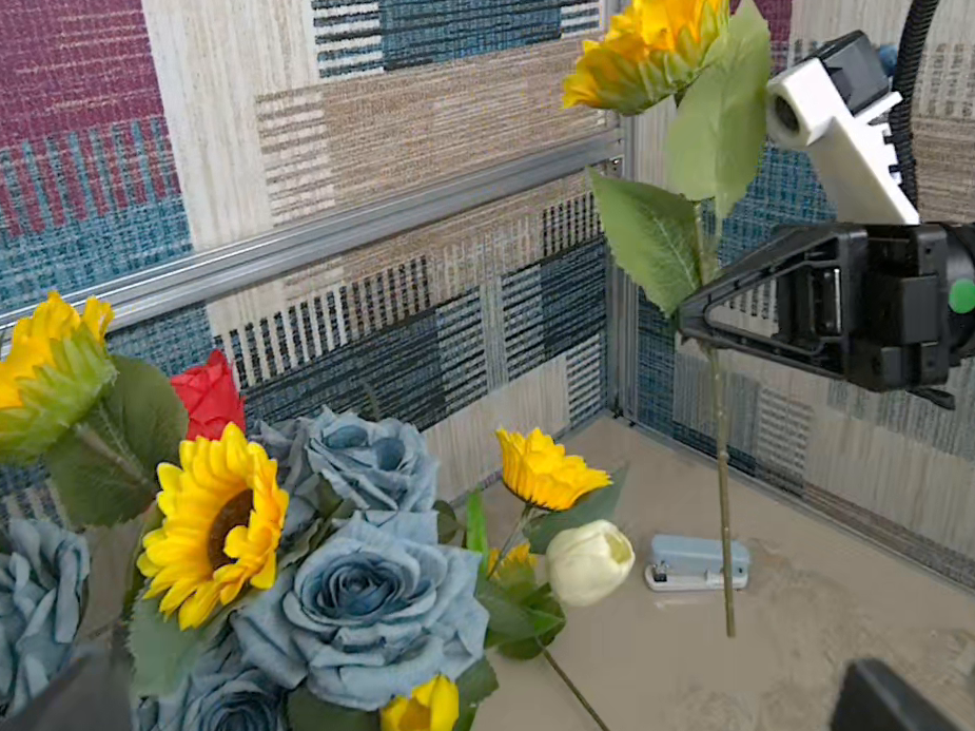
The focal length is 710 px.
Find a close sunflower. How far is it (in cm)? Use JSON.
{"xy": [643, 62], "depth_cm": 29.9}
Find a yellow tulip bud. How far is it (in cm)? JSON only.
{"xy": [418, 722], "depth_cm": 27.3}
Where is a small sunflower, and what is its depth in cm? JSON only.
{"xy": [221, 502], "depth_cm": 31.0}
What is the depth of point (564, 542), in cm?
34.8
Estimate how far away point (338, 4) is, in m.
0.635
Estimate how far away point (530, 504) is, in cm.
40.9
